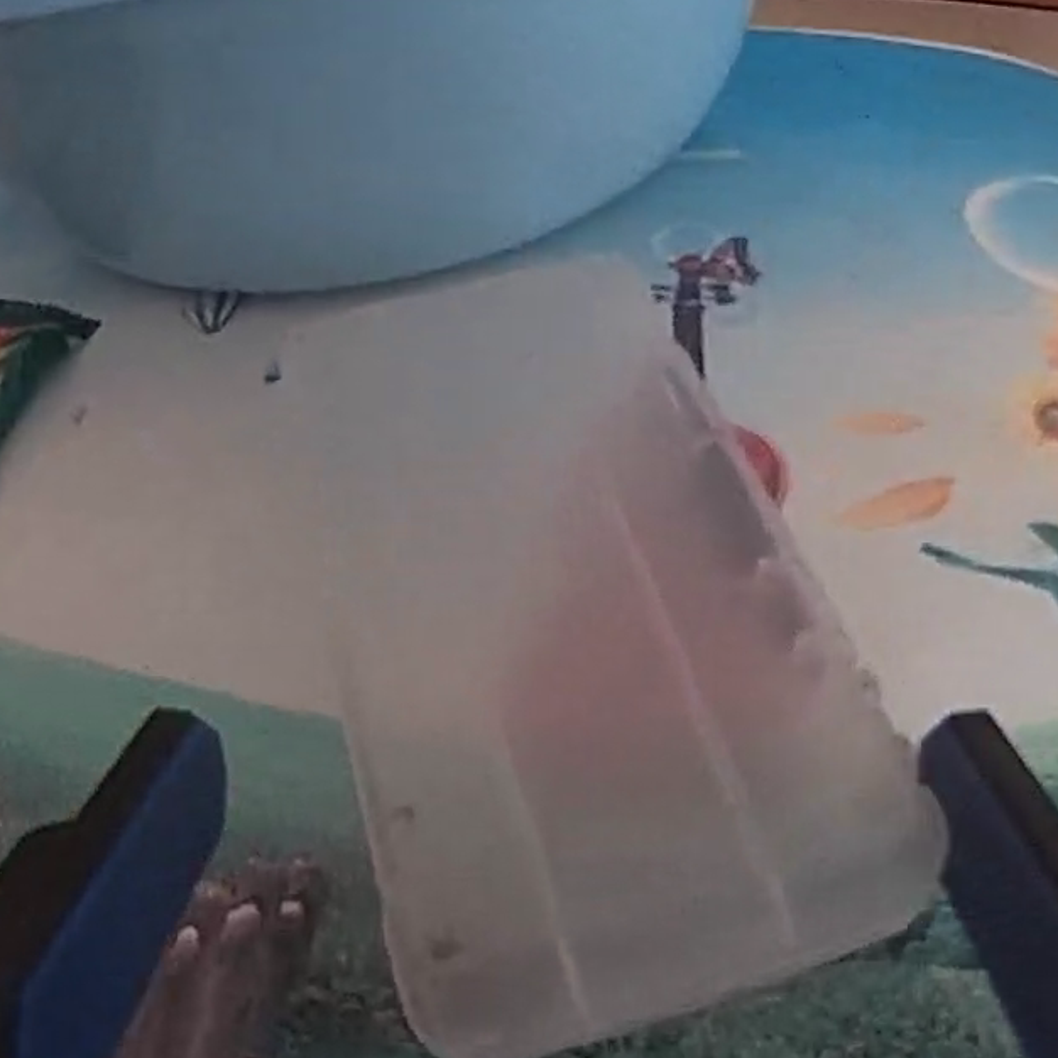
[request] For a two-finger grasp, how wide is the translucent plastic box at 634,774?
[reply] 7.5 centimeters wide.
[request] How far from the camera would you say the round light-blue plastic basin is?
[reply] About 16.0 centimeters from the camera.
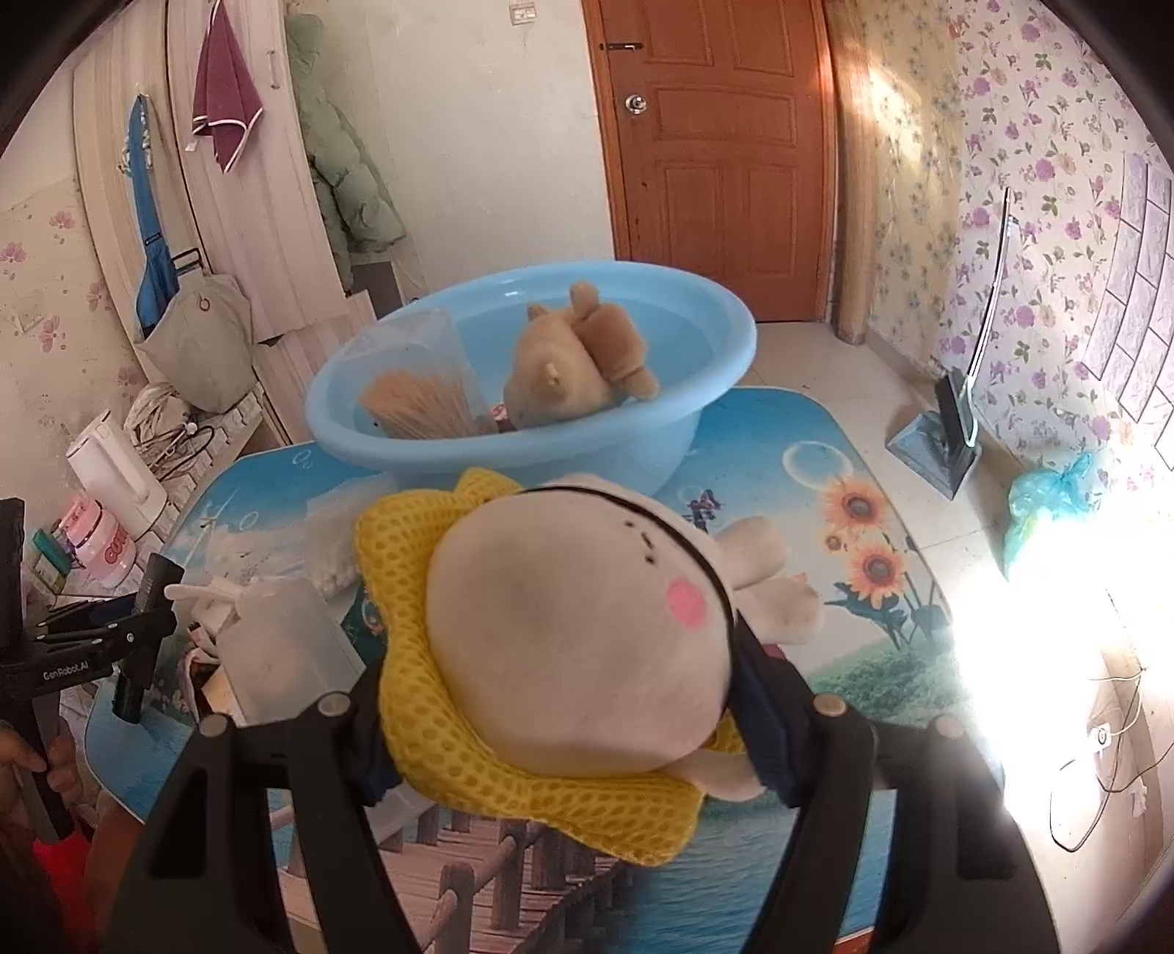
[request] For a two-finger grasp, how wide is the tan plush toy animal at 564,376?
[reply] 4.4 centimeters wide.
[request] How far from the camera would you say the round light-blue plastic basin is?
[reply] About 25.6 centimeters from the camera.
